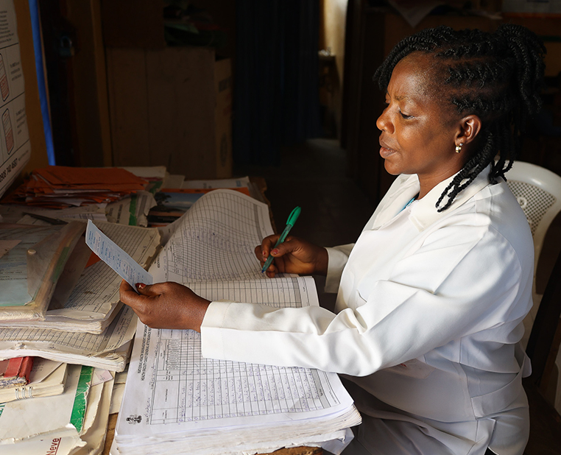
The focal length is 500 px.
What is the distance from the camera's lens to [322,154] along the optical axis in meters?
5.81

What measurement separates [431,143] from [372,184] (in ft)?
10.9

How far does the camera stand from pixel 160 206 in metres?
1.49

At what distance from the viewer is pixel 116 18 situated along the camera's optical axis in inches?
101

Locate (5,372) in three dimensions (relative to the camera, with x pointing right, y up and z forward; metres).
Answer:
(-0.39, -0.20, 0.71)

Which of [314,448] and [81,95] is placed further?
[81,95]

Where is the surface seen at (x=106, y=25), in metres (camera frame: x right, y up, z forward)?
(-0.91, 1.05, 2.60)

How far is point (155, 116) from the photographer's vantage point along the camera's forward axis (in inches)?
112

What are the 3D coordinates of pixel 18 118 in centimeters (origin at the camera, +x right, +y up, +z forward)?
(-72, 30, 138)

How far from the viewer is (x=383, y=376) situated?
946mm

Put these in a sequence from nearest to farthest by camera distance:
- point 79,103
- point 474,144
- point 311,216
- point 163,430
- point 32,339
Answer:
point 163,430, point 32,339, point 474,144, point 79,103, point 311,216

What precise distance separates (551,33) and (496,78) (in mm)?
4622

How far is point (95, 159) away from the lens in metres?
2.71

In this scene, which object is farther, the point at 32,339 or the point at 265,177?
the point at 265,177

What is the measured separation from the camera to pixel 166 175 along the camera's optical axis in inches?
69.8

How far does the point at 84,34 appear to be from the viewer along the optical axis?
2.49 m

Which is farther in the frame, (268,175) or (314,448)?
(268,175)

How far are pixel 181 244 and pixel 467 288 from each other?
612 mm

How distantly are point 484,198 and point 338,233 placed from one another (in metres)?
2.73

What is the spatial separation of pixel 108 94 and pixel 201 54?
55cm

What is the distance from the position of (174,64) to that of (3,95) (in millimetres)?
1617

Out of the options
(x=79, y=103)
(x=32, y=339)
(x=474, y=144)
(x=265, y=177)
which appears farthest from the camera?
(x=265, y=177)

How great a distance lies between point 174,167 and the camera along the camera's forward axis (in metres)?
2.92
